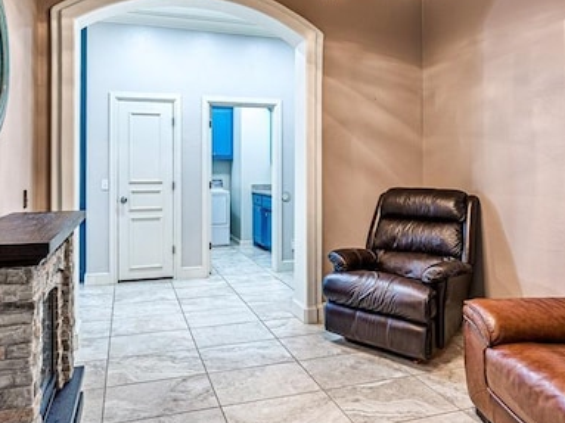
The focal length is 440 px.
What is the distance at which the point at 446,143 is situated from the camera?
12.8ft

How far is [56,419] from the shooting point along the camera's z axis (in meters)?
2.10

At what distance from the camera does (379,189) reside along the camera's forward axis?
4.03 meters

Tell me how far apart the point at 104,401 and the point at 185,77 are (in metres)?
3.76

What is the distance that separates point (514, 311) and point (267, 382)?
1.45 m

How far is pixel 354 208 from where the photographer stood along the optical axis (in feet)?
13.0

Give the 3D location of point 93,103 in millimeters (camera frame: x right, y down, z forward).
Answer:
(-2170, -1241, 4775)

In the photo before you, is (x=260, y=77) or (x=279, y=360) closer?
(x=279, y=360)

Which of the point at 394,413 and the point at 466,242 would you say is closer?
the point at 394,413

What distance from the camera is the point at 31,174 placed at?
2.81m

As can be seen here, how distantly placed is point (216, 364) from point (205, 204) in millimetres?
2652

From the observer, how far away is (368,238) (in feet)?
12.9

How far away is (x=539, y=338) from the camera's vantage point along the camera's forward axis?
2.23 meters

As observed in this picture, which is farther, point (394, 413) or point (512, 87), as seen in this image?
point (512, 87)

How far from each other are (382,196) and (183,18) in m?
3.00

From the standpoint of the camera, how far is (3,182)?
2.17 meters

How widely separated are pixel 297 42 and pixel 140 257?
10.1 ft

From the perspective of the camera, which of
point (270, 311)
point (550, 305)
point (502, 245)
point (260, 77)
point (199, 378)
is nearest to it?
point (550, 305)

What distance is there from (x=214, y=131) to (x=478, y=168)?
5.18m

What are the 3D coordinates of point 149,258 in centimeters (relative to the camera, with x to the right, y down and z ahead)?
(-159, 55, 518)

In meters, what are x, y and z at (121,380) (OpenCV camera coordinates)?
(-1.01, 1.05, 2.78)

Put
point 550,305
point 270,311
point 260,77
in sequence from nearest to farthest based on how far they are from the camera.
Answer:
point 550,305, point 270,311, point 260,77

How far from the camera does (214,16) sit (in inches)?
186
